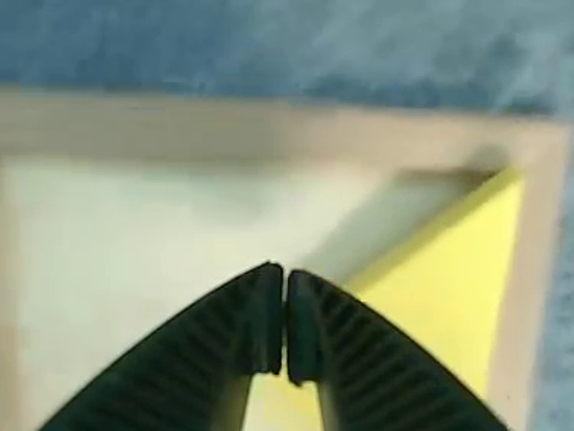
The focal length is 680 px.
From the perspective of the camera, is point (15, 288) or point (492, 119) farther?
point (15, 288)

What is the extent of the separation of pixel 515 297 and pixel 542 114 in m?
0.036

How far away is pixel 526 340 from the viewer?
0.136 metres

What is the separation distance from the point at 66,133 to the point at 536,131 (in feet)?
0.288

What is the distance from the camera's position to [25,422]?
16.4cm

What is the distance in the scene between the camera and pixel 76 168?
14.1 centimetres

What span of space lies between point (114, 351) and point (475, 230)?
82mm

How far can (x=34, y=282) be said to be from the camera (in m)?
0.152

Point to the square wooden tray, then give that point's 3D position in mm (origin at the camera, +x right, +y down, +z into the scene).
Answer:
[251,118], at (-7, -18, 127)

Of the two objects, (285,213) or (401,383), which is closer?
(401,383)

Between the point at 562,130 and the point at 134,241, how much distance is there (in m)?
0.087

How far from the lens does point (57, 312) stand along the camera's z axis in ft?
0.504

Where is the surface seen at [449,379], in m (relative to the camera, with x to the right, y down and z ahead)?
(0.023, 0.023, 0.096)

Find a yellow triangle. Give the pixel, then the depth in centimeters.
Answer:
[449, 279], 13.3 centimeters

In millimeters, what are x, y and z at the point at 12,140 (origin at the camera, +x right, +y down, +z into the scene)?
(-52, -14, 134)

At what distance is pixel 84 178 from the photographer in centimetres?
14.1

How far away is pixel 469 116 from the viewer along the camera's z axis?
0.124m

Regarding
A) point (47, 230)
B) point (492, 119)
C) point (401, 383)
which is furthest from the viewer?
point (47, 230)

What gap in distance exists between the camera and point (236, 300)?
0.375 ft
